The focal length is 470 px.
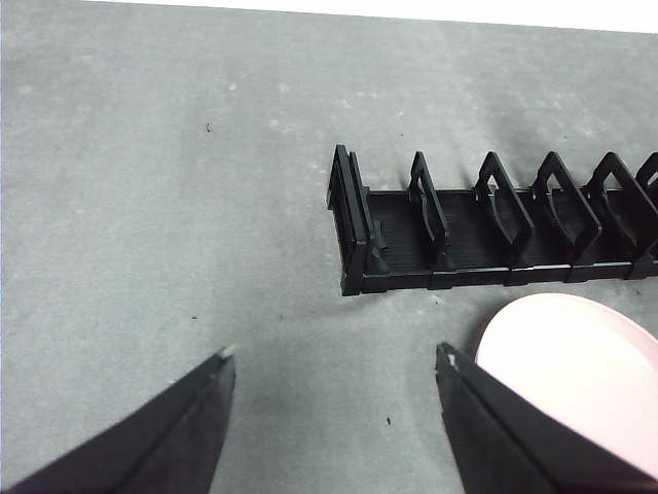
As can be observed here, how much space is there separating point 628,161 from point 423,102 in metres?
0.27

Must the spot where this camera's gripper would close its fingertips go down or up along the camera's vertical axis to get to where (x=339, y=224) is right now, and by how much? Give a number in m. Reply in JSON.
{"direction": "up", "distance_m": 0.052}

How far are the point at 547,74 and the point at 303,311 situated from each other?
0.55 m

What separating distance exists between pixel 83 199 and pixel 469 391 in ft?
1.51

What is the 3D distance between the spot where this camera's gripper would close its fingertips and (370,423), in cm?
26.1

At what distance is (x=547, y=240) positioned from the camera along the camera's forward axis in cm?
48.4

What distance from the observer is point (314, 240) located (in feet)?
1.52

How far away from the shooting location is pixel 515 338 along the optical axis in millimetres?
420

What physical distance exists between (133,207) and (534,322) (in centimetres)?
39.7

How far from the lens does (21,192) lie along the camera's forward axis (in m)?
0.45

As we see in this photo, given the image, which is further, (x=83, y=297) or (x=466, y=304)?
(x=466, y=304)

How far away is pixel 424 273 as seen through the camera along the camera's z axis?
429 mm

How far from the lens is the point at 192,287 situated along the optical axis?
1.353 ft

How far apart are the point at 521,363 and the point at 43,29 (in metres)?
0.70

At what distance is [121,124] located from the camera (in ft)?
1.73

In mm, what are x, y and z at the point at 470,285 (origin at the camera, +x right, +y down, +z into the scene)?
(130, 37, 454)

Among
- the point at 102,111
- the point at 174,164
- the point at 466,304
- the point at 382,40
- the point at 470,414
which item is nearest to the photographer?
the point at 470,414

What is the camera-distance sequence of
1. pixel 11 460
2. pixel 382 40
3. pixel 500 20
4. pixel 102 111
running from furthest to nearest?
1. pixel 500 20
2. pixel 382 40
3. pixel 102 111
4. pixel 11 460

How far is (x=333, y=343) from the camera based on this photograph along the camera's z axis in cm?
39.7

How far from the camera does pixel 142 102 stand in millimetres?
553

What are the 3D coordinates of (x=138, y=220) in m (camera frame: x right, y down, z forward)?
(-0.190, -0.026, 0.449)

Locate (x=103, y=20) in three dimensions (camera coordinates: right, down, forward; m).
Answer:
(-0.322, -0.314, 0.646)

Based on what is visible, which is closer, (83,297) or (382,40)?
(83,297)

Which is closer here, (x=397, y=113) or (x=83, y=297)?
(x=83, y=297)

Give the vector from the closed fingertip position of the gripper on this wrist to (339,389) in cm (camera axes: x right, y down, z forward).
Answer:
(0.1, 8.4, 25.0)

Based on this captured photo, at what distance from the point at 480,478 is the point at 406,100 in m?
0.58

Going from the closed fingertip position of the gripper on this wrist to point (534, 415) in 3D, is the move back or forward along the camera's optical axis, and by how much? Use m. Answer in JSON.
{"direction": "back", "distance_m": 0.038}
